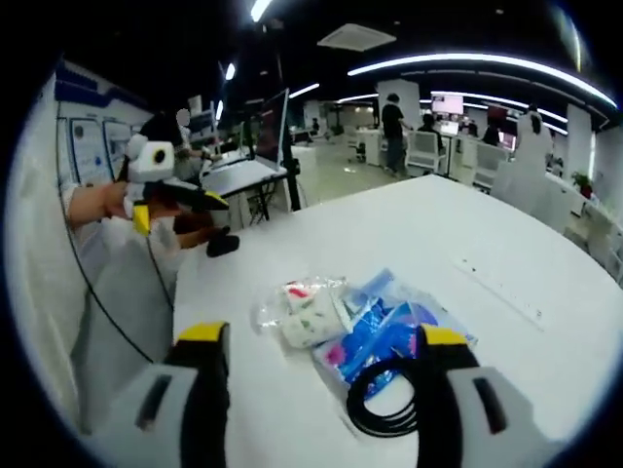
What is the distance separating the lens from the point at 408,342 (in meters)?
0.230

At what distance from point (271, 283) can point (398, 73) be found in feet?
20.182

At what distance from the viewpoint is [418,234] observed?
0.490 metres

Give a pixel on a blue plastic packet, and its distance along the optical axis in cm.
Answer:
[375, 326], 26.3 cm

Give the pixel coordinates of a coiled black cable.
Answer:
(384, 406)

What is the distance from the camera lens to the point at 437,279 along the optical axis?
351 millimetres

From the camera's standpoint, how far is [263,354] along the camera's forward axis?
0.262m

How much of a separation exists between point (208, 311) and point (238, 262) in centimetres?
15.2

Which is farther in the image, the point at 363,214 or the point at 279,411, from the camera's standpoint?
the point at 363,214

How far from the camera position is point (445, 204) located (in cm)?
63.3

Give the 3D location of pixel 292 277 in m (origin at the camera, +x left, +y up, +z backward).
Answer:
(0.056, -0.080, -0.406)

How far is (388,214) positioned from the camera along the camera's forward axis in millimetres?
597

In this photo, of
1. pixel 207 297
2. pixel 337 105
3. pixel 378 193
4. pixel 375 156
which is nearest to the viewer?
pixel 207 297

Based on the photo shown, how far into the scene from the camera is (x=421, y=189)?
0.765 m

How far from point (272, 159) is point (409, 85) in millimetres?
6216

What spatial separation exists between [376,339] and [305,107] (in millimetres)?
6350

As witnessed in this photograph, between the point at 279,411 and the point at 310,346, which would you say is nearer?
the point at 279,411

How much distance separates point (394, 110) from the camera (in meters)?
2.729

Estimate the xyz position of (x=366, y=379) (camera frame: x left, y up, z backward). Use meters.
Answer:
(-0.055, -0.167, -0.195)
